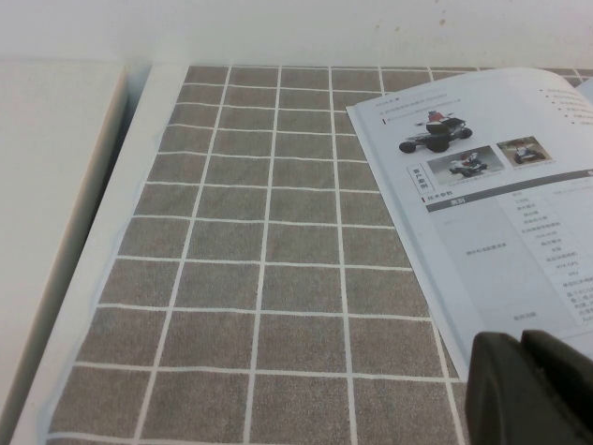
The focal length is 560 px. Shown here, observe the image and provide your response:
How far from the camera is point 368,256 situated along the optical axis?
349mm

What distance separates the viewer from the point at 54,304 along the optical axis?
1.075ft

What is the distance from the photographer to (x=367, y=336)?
300mm

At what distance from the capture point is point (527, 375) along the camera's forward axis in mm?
90

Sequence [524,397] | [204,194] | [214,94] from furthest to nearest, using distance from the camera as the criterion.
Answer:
[214,94], [204,194], [524,397]

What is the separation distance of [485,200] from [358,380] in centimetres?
17.0

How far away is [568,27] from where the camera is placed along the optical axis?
57.4 centimetres

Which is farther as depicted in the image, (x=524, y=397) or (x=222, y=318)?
(x=222, y=318)

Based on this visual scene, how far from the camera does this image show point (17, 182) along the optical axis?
40.8 centimetres

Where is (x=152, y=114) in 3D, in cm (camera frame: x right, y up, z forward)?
(-12.3, 9.2, 48.4)

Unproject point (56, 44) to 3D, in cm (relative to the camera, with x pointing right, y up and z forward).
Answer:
(-23.6, 17.5, 56.3)

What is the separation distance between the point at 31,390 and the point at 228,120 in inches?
10.81

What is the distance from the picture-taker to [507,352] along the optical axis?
99mm

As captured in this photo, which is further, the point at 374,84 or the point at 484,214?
the point at 374,84

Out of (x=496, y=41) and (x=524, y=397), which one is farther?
(x=496, y=41)

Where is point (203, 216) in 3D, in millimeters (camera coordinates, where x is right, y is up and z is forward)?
(-62, 4, 376)

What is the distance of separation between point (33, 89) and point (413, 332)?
411 millimetres

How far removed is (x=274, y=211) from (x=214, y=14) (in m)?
0.267

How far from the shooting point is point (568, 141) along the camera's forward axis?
0.420 meters

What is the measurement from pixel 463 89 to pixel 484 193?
156 millimetres

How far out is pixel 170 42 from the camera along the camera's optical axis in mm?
569

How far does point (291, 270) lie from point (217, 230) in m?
0.059

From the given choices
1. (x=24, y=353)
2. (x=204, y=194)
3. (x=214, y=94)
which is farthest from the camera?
(x=214, y=94)
